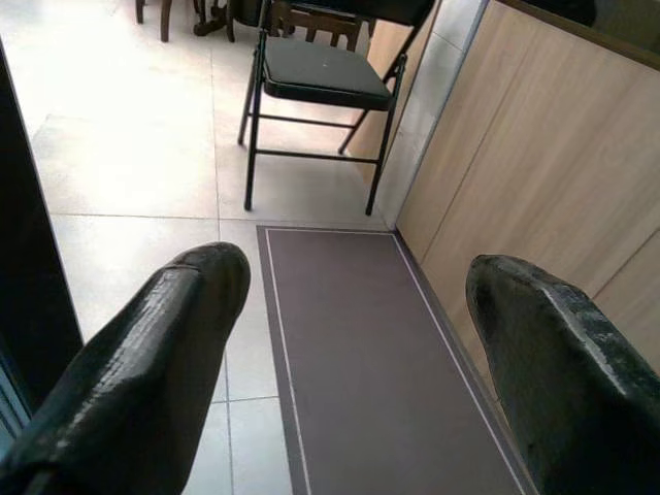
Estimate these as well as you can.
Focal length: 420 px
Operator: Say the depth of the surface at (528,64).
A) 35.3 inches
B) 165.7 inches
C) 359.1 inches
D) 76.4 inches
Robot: A
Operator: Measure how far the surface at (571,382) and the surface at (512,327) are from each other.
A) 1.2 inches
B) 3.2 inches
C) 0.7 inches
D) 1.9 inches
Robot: C
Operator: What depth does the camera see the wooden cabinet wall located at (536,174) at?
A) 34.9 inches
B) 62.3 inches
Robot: A
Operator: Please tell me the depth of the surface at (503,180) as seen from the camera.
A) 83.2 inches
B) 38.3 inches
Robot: B
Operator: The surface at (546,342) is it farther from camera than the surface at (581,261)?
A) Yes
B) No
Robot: B
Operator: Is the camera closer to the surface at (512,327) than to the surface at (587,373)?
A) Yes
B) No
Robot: B
